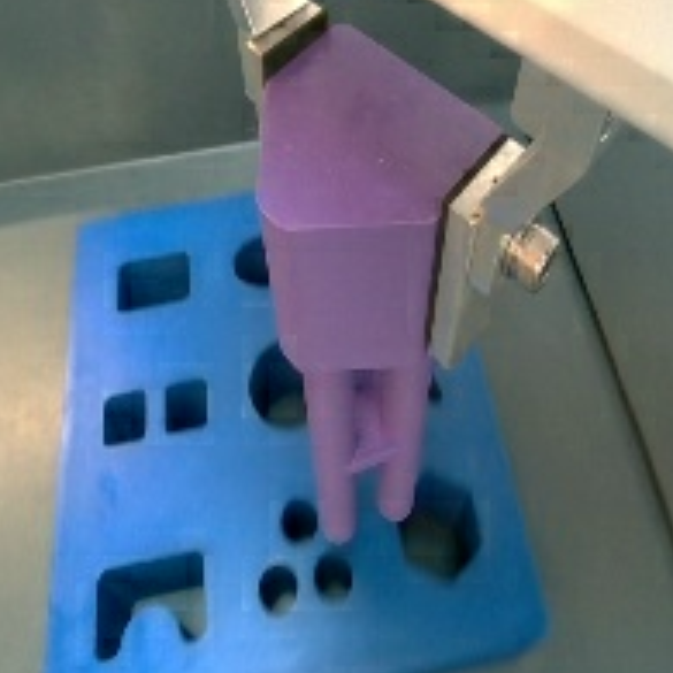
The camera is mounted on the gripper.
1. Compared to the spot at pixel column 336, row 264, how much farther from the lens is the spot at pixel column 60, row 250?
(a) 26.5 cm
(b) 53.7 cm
(a)
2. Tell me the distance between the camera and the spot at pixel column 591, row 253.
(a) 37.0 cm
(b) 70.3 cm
(a)
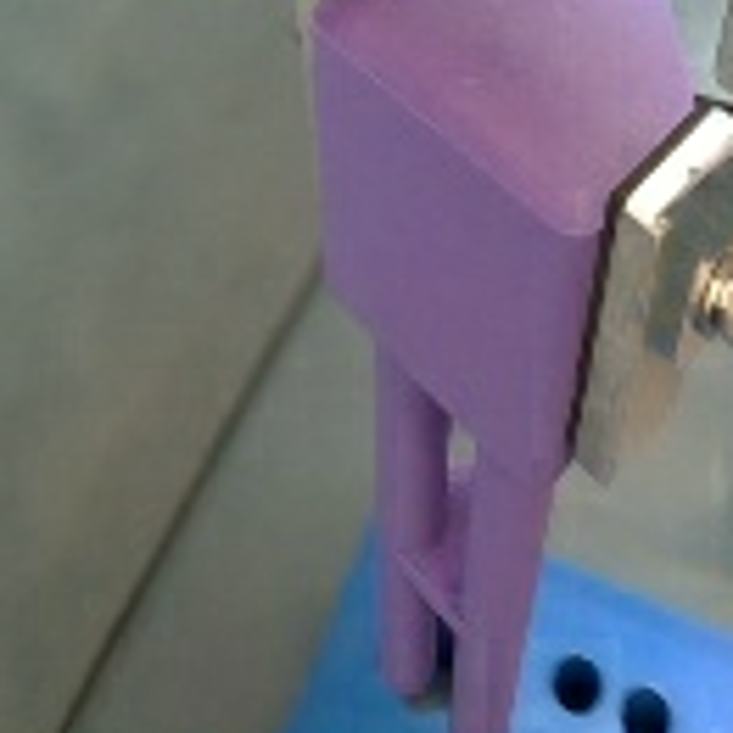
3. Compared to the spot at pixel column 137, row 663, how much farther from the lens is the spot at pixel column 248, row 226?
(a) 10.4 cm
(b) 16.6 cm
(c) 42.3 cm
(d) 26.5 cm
(a)
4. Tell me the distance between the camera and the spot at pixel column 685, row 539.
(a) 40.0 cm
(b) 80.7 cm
(a)
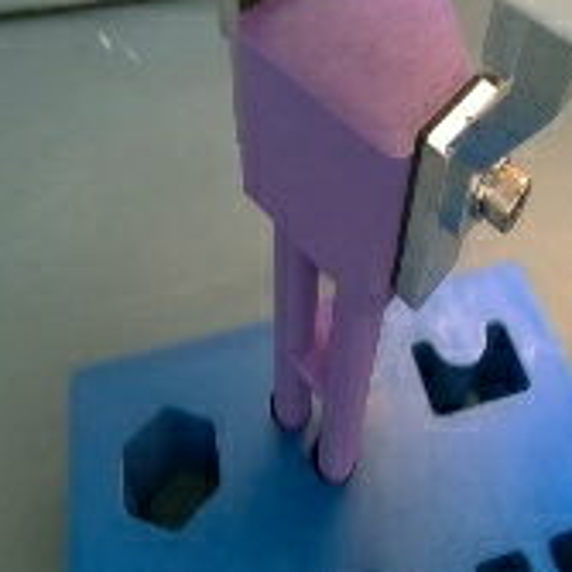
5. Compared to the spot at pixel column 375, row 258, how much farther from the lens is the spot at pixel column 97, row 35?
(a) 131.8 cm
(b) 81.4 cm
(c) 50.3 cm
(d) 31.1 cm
(d)
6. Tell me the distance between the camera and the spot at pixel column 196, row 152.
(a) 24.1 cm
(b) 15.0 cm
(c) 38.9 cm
(c)
